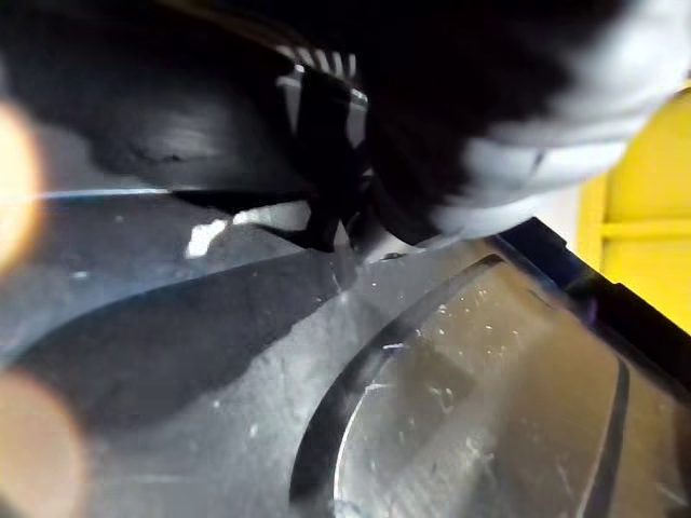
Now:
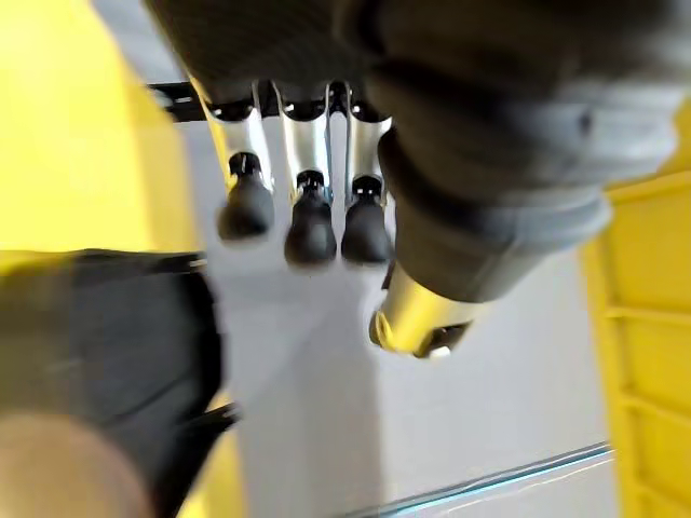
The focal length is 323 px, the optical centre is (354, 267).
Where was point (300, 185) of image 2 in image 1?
moved
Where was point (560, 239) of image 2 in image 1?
moved
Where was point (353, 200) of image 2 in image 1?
moved
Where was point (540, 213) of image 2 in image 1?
moved
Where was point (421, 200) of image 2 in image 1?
on the gripper
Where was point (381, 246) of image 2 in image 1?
moved
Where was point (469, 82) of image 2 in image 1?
on the gripper
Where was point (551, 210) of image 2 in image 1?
moved
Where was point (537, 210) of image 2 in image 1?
moved
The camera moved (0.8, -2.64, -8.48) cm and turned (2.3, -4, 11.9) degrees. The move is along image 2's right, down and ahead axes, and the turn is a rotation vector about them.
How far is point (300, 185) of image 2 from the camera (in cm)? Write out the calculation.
In image 1: it moved, so can't triangulate
Depth by eye ≈ 13.9 cm
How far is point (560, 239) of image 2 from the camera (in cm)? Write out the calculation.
In image 1: it moved, so can't triangulate
Depth by eye ≈ 7.1 cm
